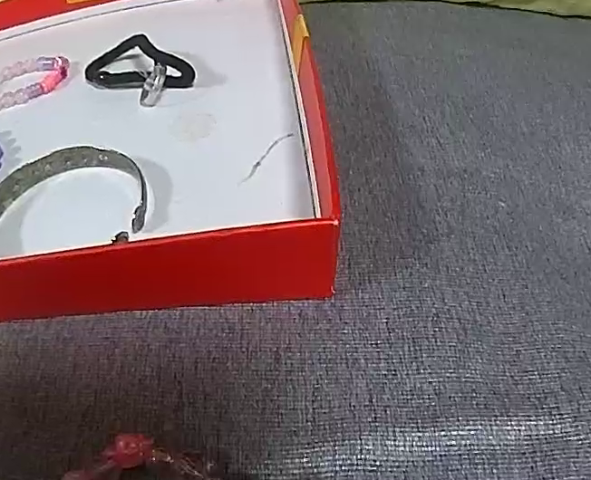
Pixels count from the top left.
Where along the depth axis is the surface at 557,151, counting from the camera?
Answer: 8.9 in
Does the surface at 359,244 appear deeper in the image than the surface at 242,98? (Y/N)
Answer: N
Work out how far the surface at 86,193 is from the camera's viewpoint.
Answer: 7.6 in
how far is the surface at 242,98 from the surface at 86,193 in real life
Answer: 3.2 in
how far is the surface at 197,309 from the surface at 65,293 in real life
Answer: 1.5 in
